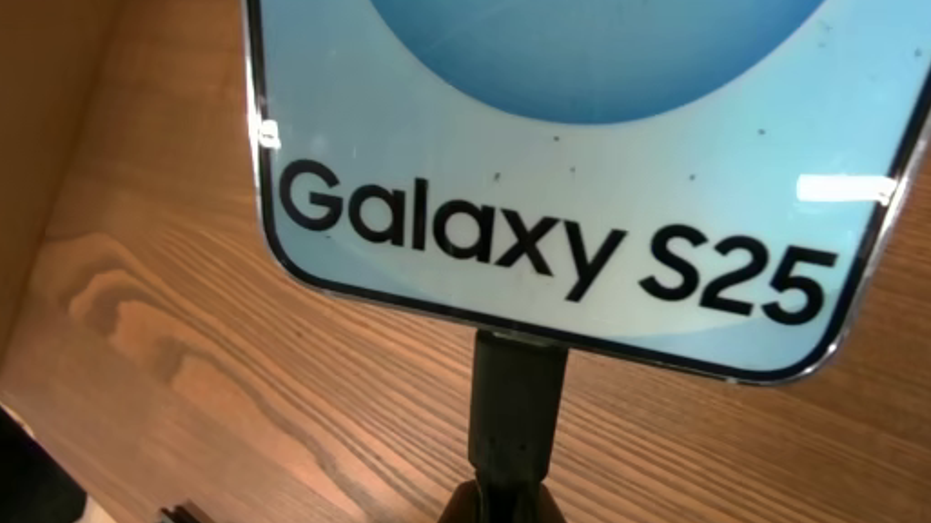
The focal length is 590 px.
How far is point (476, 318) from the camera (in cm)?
6.9
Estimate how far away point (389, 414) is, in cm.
41.6
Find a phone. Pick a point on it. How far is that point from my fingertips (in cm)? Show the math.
Where the fingertips would meet: pixel (502, 511), depth ≈ 9.5 cm
Phone: pixel (588, 157), depth ≈ 5.9 cm
Ahead = object depth - fingertip depth = 5.9 - 9.5 = -3.6 cm
Right of the fingertips ≈ 0.9 cm
Down from the fingertips ≈ -4.9 cm
Total distance = sqrt(ahead^2 + right^2 + down^2) = sqrt((-3.6)^2 + 0.9^2 + (-4.9)^2) = 6.1 cm
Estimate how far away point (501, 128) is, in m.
0.06
